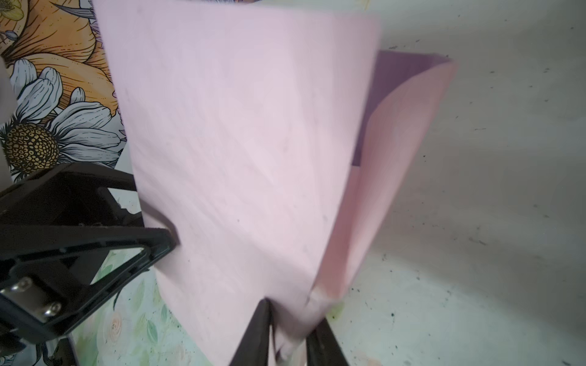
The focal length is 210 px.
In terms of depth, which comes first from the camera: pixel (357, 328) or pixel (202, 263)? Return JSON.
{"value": "pixel (202, 263)"}
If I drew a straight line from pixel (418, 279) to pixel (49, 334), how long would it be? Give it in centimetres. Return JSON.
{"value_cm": 24.0}
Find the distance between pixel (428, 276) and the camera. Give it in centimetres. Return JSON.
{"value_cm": 15.9}
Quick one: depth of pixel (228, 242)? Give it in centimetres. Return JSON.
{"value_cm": 9.0}
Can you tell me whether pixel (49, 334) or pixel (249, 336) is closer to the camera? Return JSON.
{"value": "pixel (249, 336)"}
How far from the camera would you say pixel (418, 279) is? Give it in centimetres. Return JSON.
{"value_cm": 16.2}
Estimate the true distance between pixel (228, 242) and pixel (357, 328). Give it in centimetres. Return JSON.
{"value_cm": 14.7}
